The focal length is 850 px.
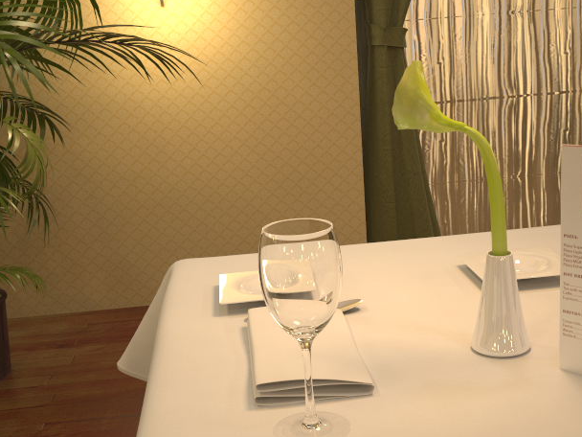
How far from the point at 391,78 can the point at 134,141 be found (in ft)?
3.74

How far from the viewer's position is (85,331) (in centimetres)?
352

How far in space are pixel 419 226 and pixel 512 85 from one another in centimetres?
77

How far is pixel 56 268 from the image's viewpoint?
147 inches

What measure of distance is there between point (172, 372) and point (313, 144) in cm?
266

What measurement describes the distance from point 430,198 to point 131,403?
1.73 m

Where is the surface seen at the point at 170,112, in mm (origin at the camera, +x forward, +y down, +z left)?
(3613, -447, 509)

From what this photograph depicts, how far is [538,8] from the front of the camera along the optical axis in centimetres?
384

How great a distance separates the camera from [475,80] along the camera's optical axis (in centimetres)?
387

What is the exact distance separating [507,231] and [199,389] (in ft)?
2.78

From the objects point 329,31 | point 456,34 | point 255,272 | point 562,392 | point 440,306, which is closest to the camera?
point 562,392

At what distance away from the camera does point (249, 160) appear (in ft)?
12.1

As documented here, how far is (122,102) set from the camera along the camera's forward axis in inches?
141

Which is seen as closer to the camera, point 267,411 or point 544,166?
point 267,411

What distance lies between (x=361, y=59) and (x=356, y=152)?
0.43 metres

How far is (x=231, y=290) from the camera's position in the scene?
1.35 m

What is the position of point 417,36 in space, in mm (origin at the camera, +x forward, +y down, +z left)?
(3820, -808, -566)

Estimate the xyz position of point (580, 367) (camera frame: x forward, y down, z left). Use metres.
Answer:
(1.01, 0.18, -0.35)

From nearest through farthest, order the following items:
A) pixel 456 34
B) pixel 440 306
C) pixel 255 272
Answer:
pixel 440 306 < pixel 255 272 < pixel 456 34

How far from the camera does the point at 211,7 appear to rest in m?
3.53

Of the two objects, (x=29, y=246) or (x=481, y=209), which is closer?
(x=29, y=246)

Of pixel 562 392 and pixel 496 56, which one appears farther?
pixel 496 56

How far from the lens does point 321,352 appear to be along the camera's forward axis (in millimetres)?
1093
